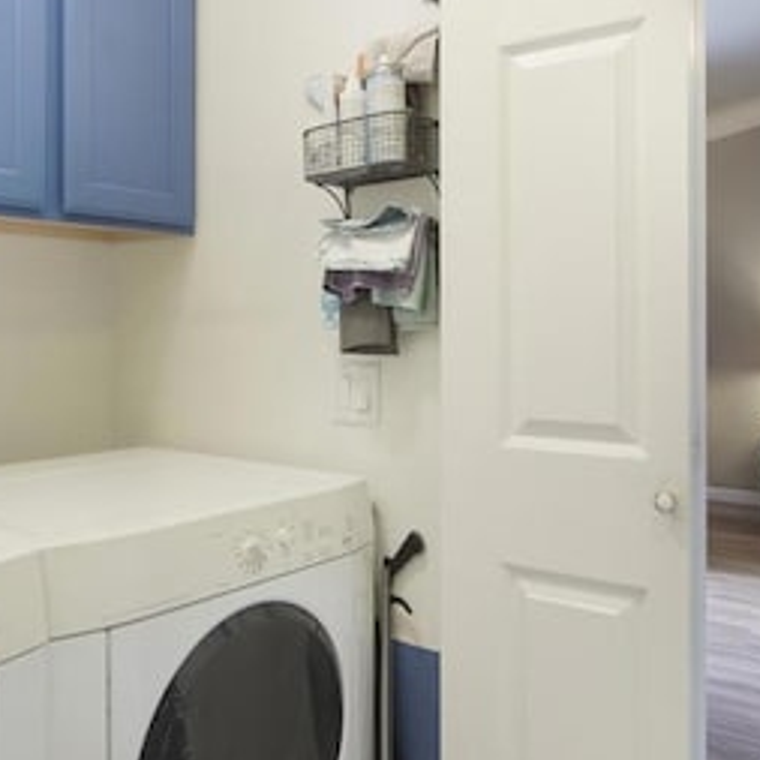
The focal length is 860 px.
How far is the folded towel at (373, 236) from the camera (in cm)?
156.3
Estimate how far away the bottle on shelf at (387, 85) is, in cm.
154.8
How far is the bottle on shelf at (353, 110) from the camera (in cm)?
158.6
